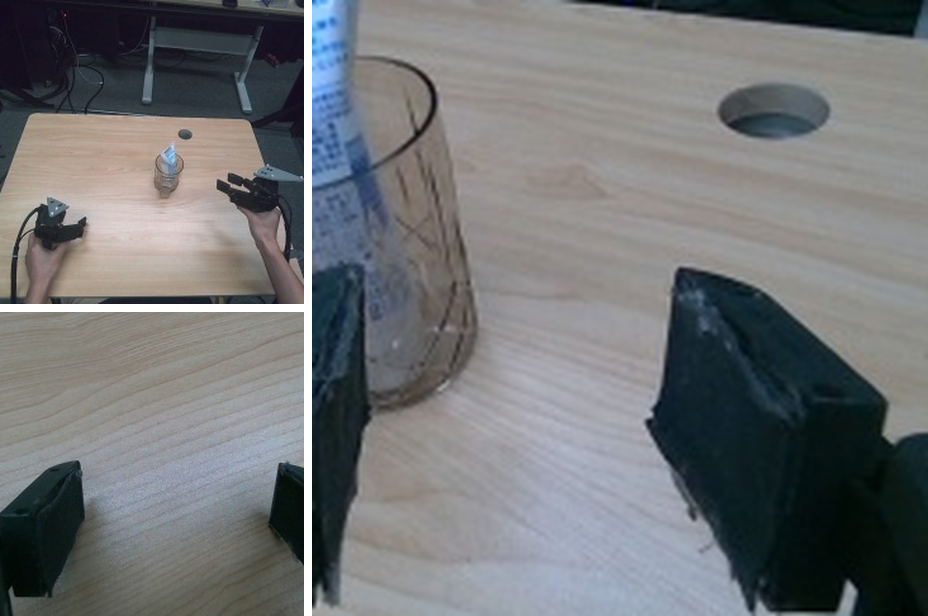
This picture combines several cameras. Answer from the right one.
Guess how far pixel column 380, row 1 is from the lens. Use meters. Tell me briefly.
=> I'd say 0.520 m.
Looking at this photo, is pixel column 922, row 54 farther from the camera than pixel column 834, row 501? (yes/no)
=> yes
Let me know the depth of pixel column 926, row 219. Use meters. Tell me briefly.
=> About 0.327 m.
